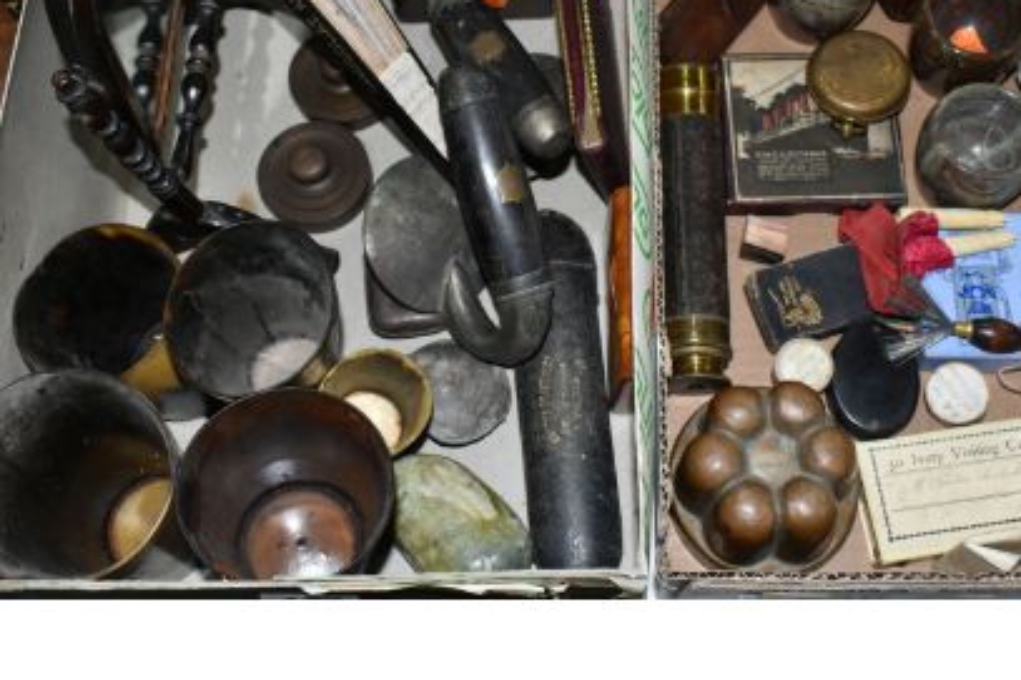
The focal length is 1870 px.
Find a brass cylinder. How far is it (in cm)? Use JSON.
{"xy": [693, 227], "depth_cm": 83.3}
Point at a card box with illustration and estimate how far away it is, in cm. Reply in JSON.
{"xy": [798, 144], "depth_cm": 85.5}
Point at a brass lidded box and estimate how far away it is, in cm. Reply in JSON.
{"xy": [859, 79], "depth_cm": 85.0}
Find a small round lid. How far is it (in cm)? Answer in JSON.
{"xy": [314, 176], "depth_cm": 88.1}
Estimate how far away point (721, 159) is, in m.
0.852
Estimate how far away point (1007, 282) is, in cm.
83.5
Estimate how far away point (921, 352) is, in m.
0.827
